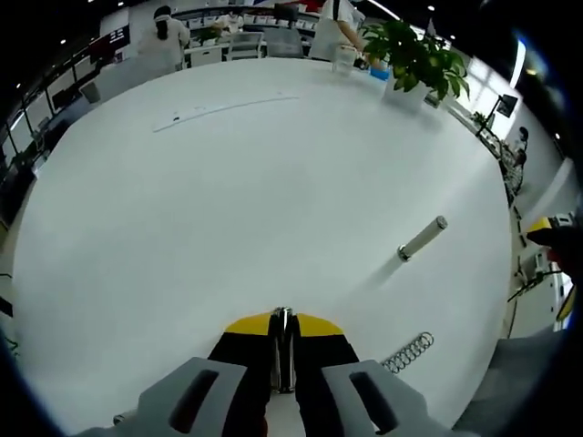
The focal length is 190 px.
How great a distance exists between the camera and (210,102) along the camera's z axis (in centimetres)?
29.2

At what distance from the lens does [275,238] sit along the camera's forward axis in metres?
0.15

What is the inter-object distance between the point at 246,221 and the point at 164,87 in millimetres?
580

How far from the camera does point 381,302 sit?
0.13m

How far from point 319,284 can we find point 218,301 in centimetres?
7.4

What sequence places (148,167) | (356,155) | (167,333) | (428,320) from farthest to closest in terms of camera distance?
(356,155) → (148,167) → (428,320) → (167,333)

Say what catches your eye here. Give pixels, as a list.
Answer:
- thin metal pin (283, 341)

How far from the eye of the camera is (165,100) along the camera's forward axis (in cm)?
31.0

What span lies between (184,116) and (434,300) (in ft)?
1.40

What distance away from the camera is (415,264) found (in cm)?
15.5

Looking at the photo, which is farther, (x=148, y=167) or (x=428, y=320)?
(x=148, y=167)

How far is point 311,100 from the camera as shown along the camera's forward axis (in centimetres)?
33.2

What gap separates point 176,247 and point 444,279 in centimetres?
26.1

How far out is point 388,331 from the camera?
4.71 inches

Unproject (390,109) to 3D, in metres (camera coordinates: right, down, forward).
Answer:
(0.291, -0.330, 0.409)

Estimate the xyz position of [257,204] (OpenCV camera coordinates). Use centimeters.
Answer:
(-2.6, -2.0, 17.1)

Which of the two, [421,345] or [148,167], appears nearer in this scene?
[421,345]

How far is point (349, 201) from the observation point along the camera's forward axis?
18.6 centimetres
